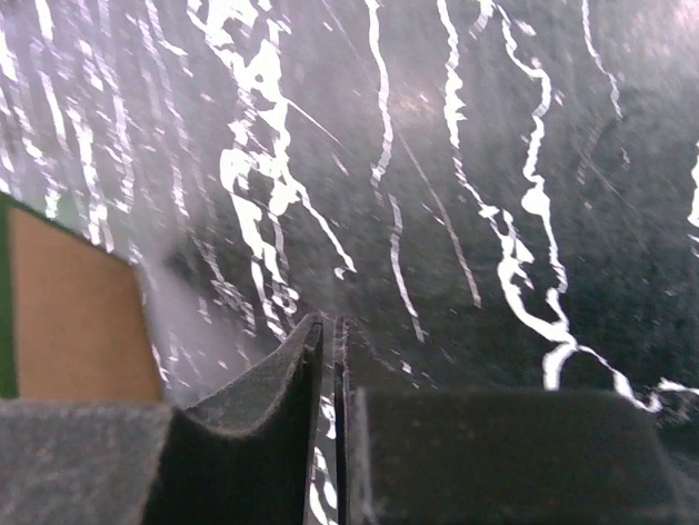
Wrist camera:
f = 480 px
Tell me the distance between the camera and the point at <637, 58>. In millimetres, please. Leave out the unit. 110
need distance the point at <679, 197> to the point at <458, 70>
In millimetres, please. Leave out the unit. 68
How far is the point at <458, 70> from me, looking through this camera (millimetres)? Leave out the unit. 141
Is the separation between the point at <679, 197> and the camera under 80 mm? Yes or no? No
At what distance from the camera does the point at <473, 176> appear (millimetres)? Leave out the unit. 146
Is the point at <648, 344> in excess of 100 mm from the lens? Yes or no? Yes
